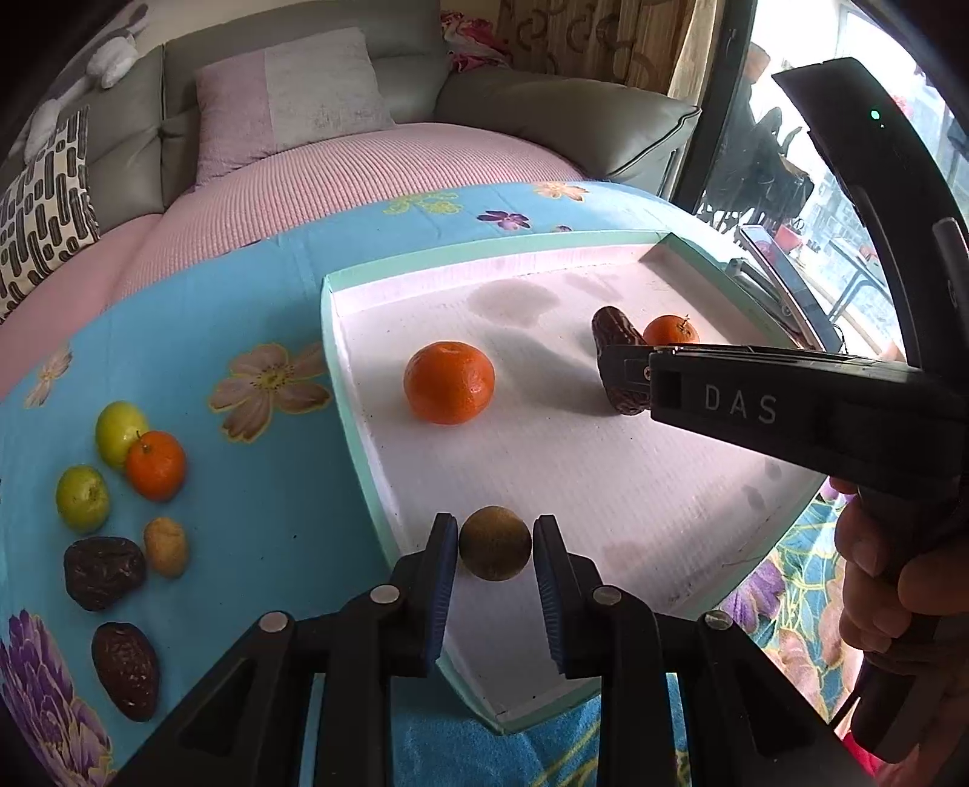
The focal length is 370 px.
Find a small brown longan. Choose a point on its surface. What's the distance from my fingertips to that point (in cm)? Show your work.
Where the fingertips would meet: at (490, 524), depth ≈ 13.1 cm
Small brown longan: at (496, 539), depth ≈ 11.6 cm
Forward = object depth − fingertip depth = 11.6 − 13.1 = -1.5 cm
Right of the fingertips ≈ 0.2 cm
Down from the fingertips ≈ 0.1 cm
Total distance = √(forward² + right² + down²) = √((-1.5)² + 0.2² + 0.1²) = 1.5 cm
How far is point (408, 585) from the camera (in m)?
0.084
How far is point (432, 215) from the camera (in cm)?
29.9
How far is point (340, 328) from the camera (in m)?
0.200
